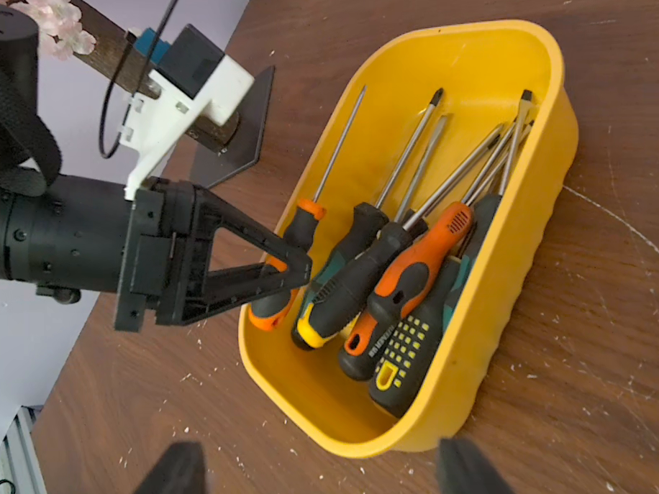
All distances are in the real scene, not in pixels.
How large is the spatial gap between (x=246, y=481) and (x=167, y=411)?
0.470ft

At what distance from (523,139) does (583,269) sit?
0.093 m

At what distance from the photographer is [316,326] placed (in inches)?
11.87

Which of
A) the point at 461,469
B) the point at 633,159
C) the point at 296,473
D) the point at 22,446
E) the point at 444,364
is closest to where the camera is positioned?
the point at 461,469

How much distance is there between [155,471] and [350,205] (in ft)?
1.002

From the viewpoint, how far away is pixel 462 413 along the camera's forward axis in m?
0.269

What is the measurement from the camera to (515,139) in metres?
0.316

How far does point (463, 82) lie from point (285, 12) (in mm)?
412

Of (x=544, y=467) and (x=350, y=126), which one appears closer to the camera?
(x=544, y=467)

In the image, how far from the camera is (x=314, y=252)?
0.367 meters

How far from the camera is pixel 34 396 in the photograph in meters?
0.733

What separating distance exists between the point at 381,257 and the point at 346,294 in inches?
1.26

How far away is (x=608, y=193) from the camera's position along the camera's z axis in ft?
0.913

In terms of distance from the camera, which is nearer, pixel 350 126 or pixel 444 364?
pixel 444 364

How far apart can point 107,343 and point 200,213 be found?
463mm

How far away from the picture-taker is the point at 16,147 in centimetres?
21.3

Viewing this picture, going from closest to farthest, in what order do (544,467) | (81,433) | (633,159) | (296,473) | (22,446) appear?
(544,467) < (633,159) < (296,473) < (81,433) < (22,446)

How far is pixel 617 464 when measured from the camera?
237 mm

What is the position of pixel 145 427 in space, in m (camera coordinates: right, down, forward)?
(-0.189, 0.170, 0.504)

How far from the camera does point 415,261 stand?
0.977 ft

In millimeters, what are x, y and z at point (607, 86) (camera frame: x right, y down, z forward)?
(171, -94, 303)

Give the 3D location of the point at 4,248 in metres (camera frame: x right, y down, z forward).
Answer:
(-0.159, 0.000, 0.227)

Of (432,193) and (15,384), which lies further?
(15,384)
